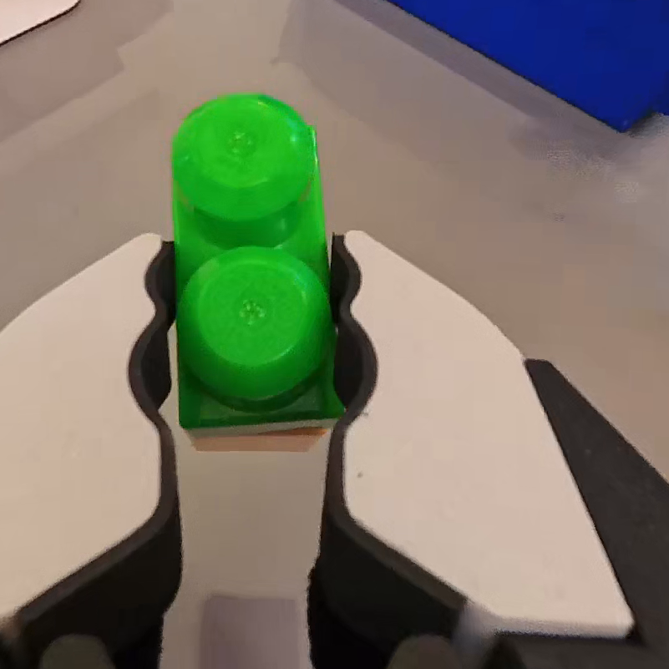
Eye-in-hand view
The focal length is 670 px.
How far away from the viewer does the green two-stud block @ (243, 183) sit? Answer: 0.116 m.
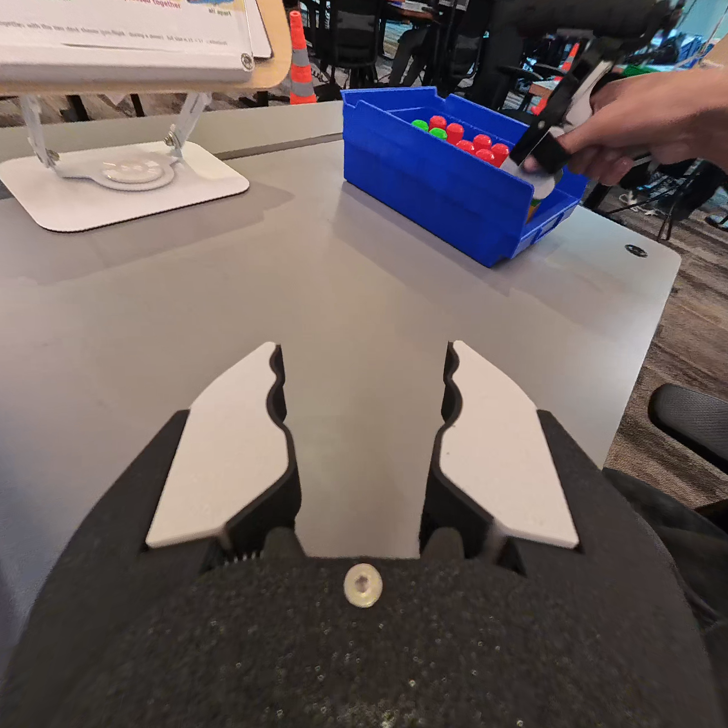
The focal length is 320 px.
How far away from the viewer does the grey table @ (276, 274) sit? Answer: 0.322 m.
